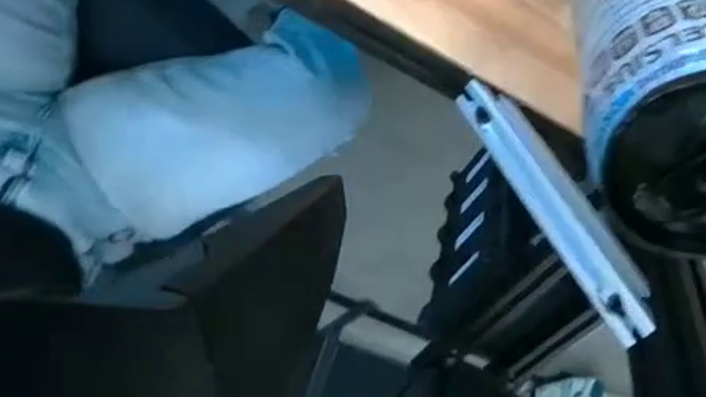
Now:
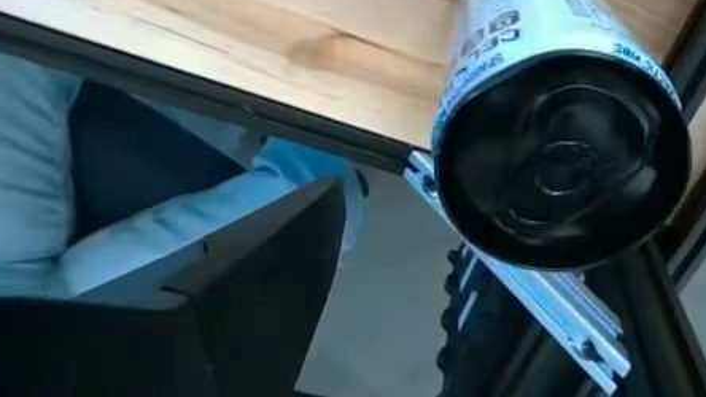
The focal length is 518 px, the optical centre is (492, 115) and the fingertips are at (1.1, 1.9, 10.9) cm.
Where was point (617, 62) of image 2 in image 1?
out of view
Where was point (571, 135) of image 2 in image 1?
out of view
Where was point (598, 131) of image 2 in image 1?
out of view
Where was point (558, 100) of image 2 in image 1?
out of view
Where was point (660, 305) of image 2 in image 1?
[693, 281]
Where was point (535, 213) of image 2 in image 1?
[683, 202]
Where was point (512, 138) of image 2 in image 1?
[692, 133]
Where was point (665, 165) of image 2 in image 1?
out of view
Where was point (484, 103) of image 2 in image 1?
[681, 95]
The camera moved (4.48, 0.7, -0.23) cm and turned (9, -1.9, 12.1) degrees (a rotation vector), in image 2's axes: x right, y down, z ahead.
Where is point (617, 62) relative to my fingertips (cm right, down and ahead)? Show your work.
In image 1: out of view, so can't triangulate
Depth ≈ 10.7 cm
Right of the camera = (x - centre x) × depth / focal length = (617 - 492) × 10.7 / 518 = 2.6 cm
Down from the camera = (y - centre y) × depth / focal length = (62 - 115) × 10.7 / 518 = -1.1 cm
From the fingertips = (right, down, depth) - fingertips = (2.6, -1.1, 10.7) - (1.1, 1.9, 10.9) = (1.5, -3.0, -0.2) cm
Between the fingers? no
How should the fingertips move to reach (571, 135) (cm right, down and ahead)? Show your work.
In image 1: out of view, so can't triangulate
Depth ≈ 11.3 cm
Right of the camera = (x - centre x) × depth / focal length = (571 - 492) × 11.3 / 518 = 1.7 cm
Down from the camera = (y - centre y) × depth / focal length = (135 - 115) × 11.3 / 518 = 0.4 cm
From the fingertips = (right, down, depth) - fingertips = (1.7, 0.4, 11.3) - (1.1, 1.9, 10.9) = (0.6, -1.5, 0.4) cm
Between the fingers? maybe
